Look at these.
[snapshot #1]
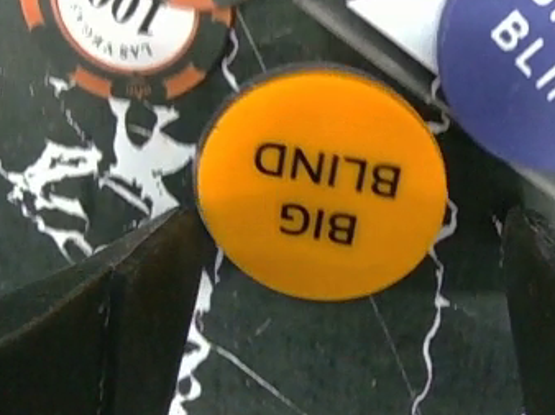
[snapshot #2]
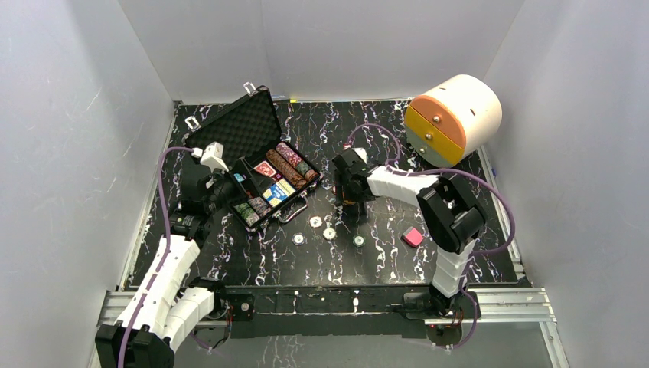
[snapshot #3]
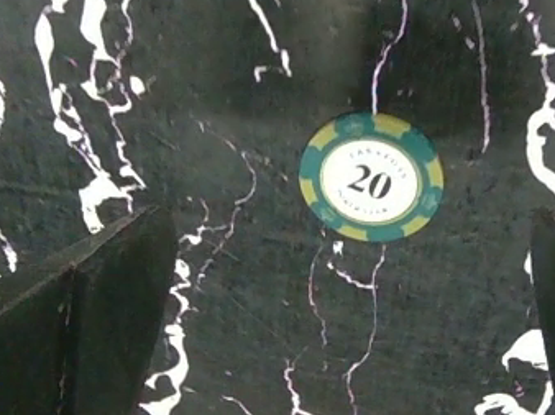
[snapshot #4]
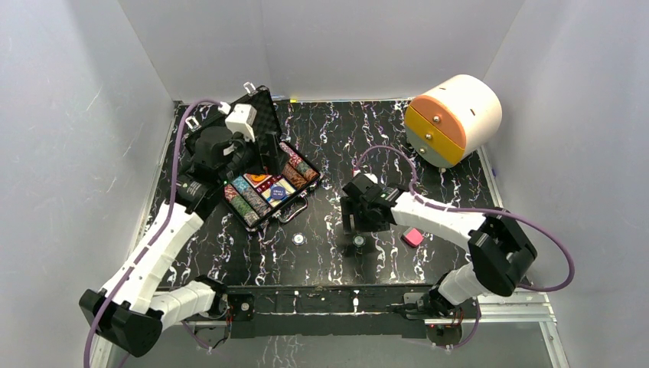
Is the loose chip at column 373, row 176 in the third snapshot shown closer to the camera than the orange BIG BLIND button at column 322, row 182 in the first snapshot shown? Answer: No
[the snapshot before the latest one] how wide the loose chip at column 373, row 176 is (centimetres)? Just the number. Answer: 4.0
